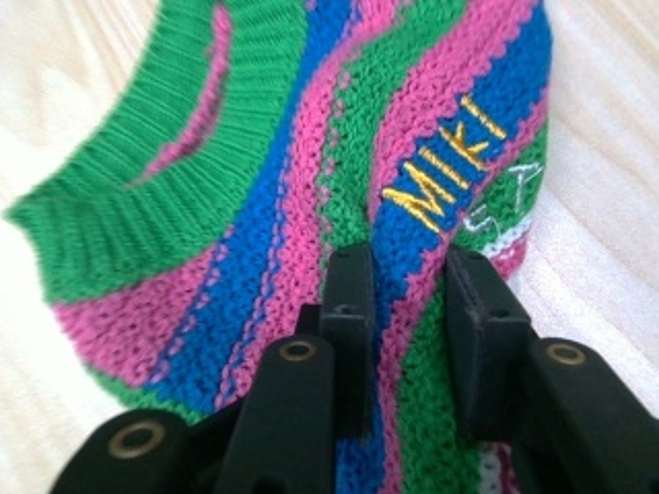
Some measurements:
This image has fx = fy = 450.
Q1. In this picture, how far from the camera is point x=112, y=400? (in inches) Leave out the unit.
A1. 4.7

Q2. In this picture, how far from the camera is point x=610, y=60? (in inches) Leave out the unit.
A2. 5.0

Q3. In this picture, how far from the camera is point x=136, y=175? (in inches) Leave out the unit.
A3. 4.7

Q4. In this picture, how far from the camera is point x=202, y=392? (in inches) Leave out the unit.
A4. 3.7

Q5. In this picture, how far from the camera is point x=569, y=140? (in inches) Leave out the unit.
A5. 4.9

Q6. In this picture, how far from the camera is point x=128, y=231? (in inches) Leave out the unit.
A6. 4.3

